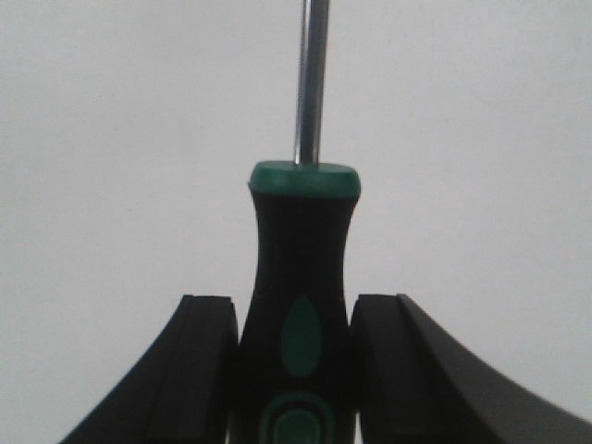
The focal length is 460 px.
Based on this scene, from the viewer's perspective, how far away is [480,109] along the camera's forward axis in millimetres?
268

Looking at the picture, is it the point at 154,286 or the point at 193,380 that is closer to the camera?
the point at 193,380

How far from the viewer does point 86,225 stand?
280mm

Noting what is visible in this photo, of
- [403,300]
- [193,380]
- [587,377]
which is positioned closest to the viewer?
[193,380]

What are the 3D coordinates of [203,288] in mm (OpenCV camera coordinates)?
(-54, 48, 277)

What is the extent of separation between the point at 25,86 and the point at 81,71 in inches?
1.42

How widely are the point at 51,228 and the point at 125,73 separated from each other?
0.104 metres

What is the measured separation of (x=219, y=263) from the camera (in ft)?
0.906

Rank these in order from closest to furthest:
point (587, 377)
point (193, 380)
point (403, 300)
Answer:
point (193, 380) → point (403, 300) → point (587, 377)

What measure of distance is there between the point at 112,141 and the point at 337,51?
0.145 meters

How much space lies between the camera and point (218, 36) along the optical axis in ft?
0.906

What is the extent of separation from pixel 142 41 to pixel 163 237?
119 mm

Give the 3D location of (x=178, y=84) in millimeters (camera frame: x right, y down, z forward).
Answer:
(-68, -74, 278)

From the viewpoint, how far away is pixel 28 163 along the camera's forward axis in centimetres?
28.2

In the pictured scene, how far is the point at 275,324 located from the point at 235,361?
0.011m

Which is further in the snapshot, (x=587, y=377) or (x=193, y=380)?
(x=587, y=377)

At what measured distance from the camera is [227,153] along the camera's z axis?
27.6 centimetres

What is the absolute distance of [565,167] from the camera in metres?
0.266

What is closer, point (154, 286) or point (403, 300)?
point (403, 300)

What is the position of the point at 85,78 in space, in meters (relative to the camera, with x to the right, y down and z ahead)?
(-0.125, -0.078, 0.280)

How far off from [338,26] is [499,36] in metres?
0.093

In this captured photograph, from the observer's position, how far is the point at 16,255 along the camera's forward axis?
0.282m

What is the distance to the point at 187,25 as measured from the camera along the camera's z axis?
0.277 meters
